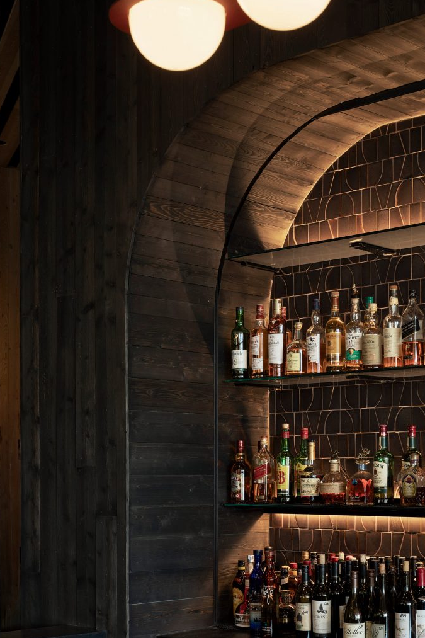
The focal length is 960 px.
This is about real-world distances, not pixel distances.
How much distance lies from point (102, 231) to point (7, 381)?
10.9 feet

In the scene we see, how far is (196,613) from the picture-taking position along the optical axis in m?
3.60

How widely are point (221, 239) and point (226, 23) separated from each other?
210cm

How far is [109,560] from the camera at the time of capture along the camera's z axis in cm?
348

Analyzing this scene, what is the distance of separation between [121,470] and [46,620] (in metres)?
0.76

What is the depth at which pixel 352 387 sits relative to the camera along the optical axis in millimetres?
3672

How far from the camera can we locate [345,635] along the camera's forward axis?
308cm

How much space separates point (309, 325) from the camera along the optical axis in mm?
3852

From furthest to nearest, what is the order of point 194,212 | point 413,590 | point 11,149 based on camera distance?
point 11,149, point 194,212, point 413,590

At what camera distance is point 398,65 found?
10.2 ft

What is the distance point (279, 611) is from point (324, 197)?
5.32 ft

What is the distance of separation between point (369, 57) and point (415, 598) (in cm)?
174

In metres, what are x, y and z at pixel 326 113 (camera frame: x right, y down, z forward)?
(0.42, -0.76, 3.50)

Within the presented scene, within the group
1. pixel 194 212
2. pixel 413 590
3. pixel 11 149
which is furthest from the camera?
pixel 11 149

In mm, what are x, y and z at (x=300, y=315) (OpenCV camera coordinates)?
(359, -13, 3893)

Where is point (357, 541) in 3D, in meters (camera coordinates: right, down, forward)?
(0.54, 0.83, 3.58)

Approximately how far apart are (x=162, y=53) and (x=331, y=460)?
2122 millimetres

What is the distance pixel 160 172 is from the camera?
11.5 ft

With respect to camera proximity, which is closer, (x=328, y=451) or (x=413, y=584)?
(x=413, y=584)

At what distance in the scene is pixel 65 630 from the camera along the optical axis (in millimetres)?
3512

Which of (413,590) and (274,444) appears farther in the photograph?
(274,444)

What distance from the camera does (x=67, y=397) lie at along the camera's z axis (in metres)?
3.75
